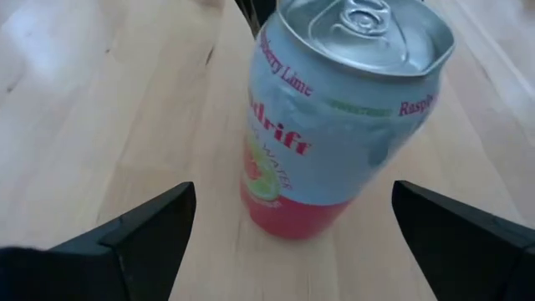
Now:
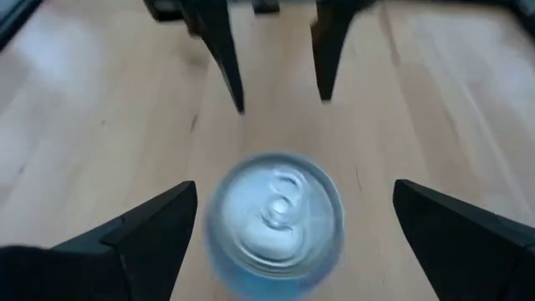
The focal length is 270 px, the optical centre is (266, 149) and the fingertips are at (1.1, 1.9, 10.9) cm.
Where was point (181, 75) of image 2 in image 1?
[194, 14]
